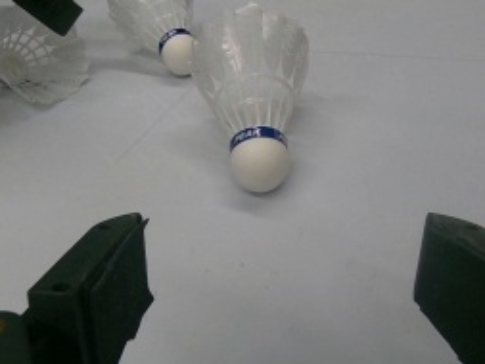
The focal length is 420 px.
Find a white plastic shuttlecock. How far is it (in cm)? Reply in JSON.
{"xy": [250, 46], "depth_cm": 18.4}
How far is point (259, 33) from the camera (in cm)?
18.5
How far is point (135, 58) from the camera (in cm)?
31.5
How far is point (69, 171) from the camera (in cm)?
22.8
